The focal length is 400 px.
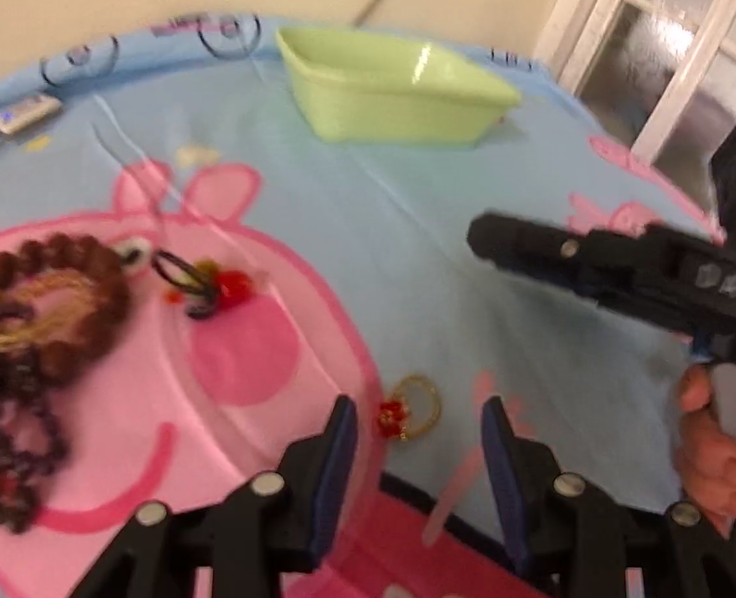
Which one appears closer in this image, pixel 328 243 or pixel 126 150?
pixel 328 243

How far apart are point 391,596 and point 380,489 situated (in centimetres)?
3.5

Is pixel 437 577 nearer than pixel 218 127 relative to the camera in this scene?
Yes

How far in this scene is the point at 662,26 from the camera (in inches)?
16.47

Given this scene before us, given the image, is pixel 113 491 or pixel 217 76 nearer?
pixel 113 491

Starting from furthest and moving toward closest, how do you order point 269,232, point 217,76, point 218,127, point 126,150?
point 217,76, point 218,127, point 126,150, point 269,232

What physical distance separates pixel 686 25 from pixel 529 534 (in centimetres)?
75.9

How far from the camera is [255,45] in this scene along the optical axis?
350 mm

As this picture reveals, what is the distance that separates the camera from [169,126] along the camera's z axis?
24.2 cm

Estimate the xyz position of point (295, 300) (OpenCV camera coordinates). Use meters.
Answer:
(-0.029, 0.000, 0.162)

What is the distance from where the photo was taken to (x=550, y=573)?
59 millimetres

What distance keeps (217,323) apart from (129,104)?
25.1cm

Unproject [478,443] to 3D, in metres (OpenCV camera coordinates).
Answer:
(0.039, 0.052, 0.133)

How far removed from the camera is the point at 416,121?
255 millimetres

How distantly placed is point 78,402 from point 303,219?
13.4 centimetres

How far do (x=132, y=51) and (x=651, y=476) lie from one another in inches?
19.55

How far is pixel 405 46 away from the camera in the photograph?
347 millimetres

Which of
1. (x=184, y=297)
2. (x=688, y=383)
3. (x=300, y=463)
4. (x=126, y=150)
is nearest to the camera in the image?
(x=300, y=463)

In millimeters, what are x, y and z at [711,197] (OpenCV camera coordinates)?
(539, -174, 450)

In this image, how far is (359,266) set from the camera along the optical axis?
7.15 inches

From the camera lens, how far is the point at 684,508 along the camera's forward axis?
0.177 feet

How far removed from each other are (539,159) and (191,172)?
0.935 ft

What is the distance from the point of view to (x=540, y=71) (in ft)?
1.829
